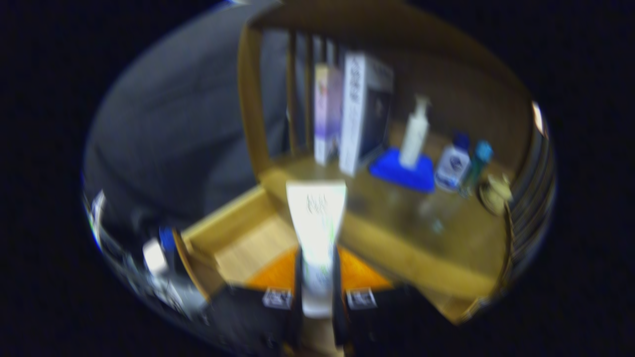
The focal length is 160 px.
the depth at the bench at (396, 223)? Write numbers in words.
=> Two hundred seventeen millimetres
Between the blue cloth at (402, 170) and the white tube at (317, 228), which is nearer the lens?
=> The white tube
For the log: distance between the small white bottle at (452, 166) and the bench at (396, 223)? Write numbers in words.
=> One hundred eighty-one millimetres
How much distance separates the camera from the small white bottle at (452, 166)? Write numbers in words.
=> Two hundred forty millimetres
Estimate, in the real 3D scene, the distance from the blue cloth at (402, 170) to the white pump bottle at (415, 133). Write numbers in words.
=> Ninety-three millimetres
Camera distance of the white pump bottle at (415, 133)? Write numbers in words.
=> Two hundred seventy millimetres
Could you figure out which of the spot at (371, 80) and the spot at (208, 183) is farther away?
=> The spot at (208, 183)
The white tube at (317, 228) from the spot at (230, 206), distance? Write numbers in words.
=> Two hundred sixteen millimetres
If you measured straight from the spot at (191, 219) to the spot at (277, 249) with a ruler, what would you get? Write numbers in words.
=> Eight hundred nineteen millimetres
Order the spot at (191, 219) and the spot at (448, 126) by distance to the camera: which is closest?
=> The spot at (448, 126)
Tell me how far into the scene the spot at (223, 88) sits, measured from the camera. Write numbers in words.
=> Five hundred twenty-eight millimetres
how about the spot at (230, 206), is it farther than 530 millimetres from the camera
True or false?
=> False
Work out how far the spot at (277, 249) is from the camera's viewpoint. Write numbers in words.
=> Two hundred ninety-nine millimetres
